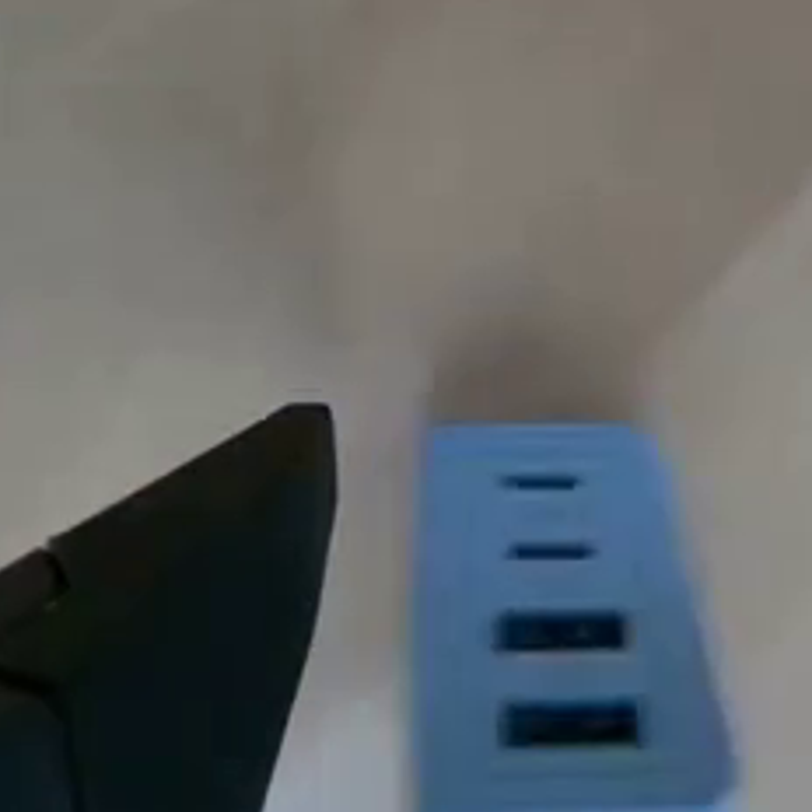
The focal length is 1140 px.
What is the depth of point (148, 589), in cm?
6.9
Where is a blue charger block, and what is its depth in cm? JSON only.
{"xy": [572, 740], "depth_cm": 8.7}
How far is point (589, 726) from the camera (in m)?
0.088
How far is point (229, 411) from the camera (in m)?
0.118
